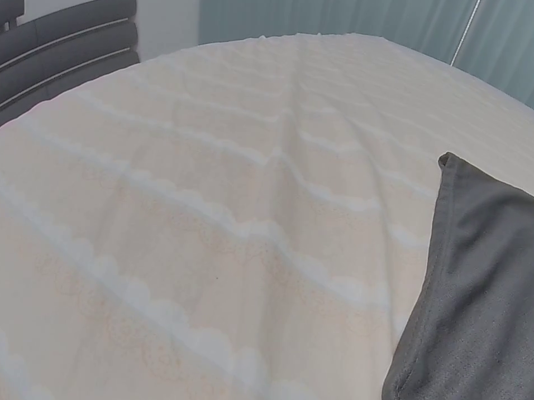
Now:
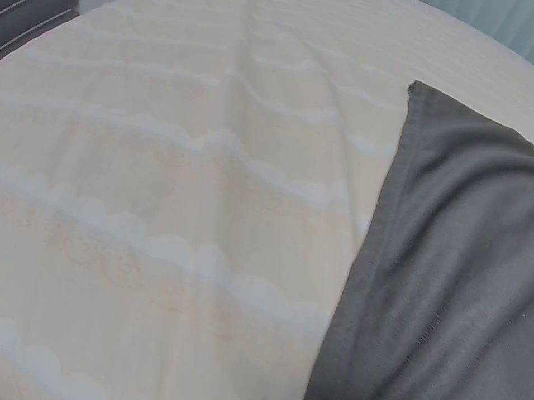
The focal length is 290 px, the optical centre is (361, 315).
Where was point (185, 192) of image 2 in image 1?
[229, 284]
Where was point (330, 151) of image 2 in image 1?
[371, 245]
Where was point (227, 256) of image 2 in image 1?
[266, 359]
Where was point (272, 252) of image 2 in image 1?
[310, 357]
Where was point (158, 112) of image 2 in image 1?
[206, 189]
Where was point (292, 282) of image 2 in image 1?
[329, 389]
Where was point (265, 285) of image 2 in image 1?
[302, 392]
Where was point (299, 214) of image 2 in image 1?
[339, 316]
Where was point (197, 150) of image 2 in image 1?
[242, 238]
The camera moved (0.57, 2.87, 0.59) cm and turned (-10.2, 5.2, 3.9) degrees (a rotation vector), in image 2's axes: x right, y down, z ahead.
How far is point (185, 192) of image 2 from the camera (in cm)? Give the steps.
In image 1: (229, 284)
Lens distortion: too large to triangulate
Depth by eye ~ 13.6 cm
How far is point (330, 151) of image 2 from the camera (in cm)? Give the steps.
In image 1: (371, 245)
Lens distortion: too large to triangulate
Depth by eye ~ 18.1 cm
